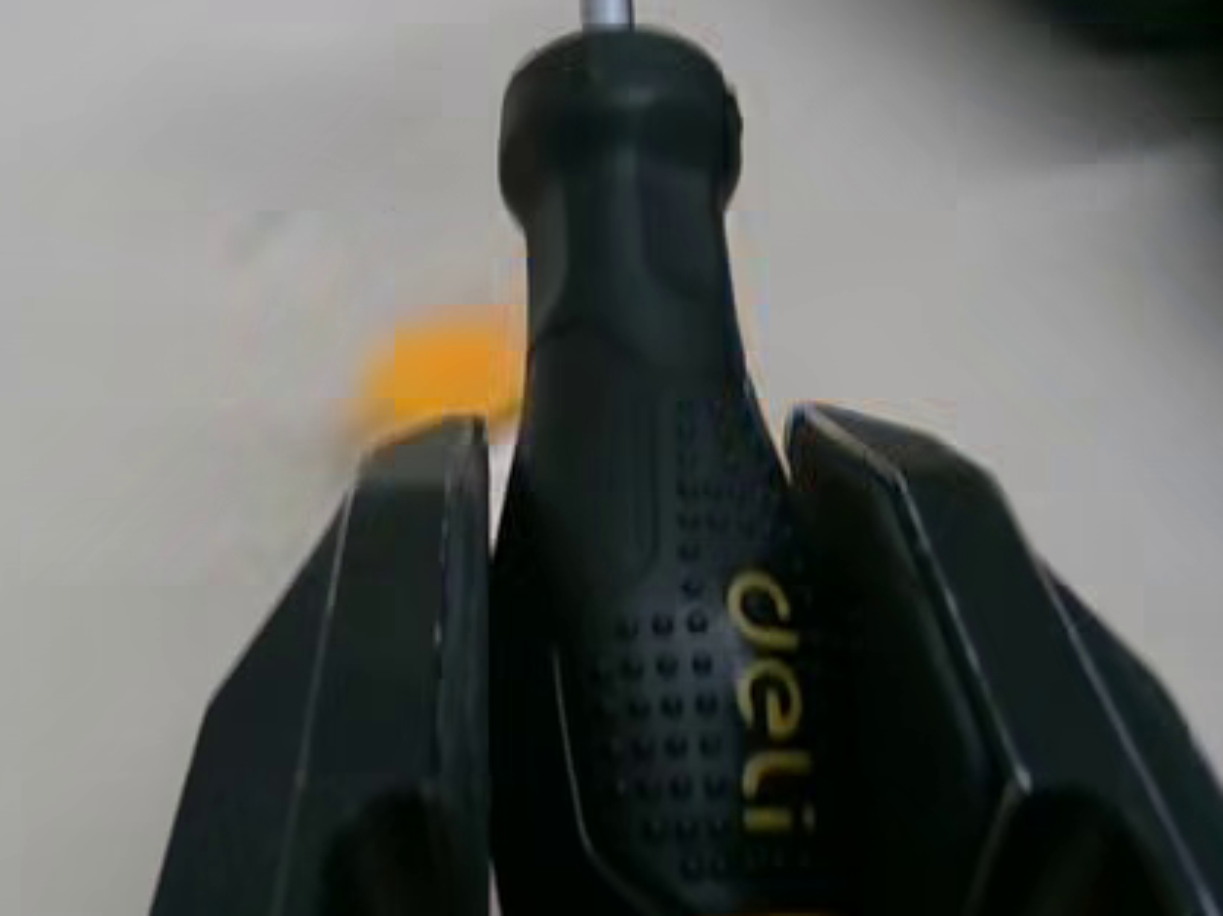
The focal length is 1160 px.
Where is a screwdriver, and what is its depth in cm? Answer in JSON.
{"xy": [662, 744], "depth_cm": 6.9}
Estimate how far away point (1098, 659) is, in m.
0.061
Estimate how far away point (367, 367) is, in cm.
15.9
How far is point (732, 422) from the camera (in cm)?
8.2
